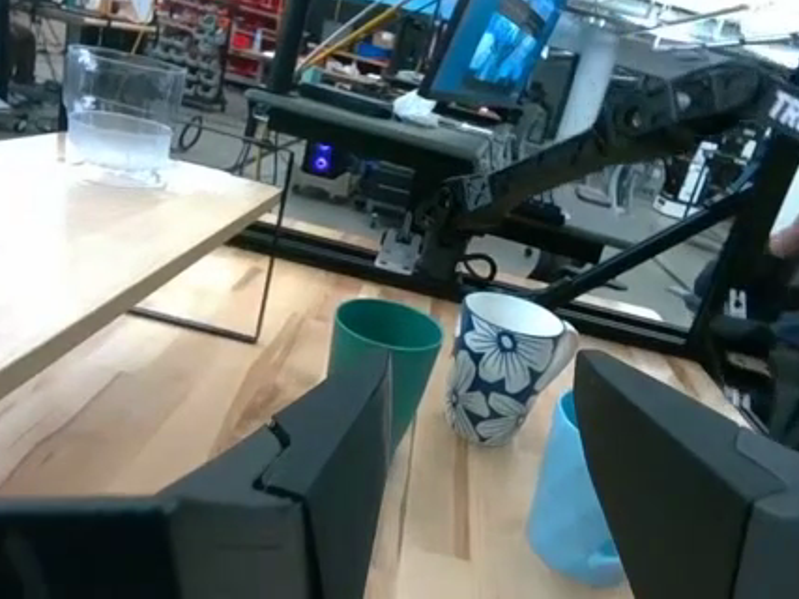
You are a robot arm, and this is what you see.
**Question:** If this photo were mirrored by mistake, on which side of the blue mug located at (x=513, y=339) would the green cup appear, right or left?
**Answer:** right

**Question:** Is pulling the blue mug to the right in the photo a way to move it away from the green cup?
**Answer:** yes

